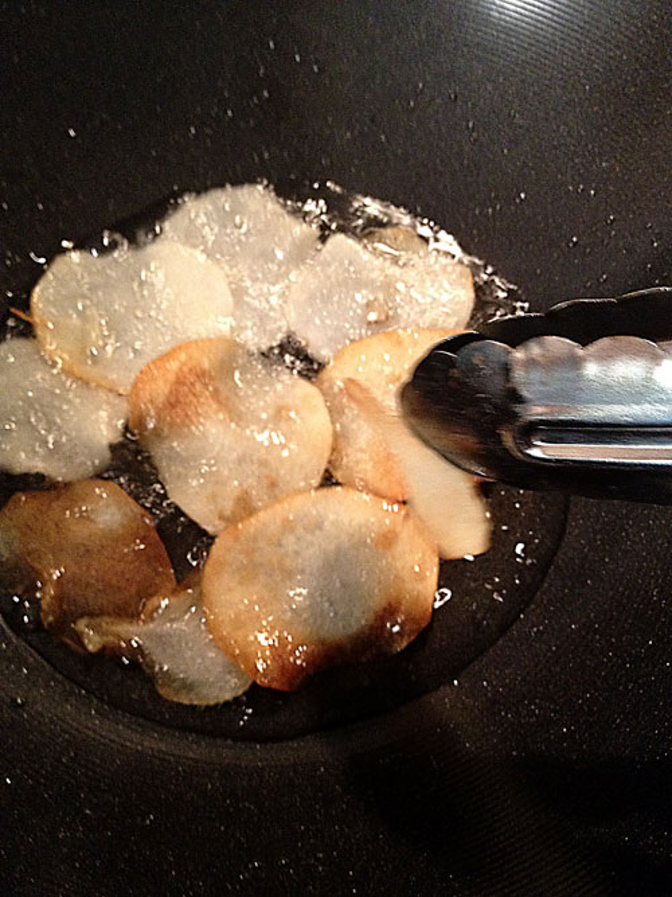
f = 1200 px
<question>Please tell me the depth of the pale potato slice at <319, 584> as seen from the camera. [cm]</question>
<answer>28.6 centimetres</answer>
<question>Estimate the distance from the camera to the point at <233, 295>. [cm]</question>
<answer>30.4 centimetres</answer>
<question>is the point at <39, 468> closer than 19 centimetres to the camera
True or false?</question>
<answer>false</answer>
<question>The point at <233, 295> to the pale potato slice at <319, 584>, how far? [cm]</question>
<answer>7.7 centimetres</answer>
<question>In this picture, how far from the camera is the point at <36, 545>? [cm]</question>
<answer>28.8 centimetres</answer>
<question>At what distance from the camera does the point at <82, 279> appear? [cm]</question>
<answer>30.1 centimetres</answer>
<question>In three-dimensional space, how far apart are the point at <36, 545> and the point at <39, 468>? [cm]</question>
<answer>2.0 centimetres</answer>
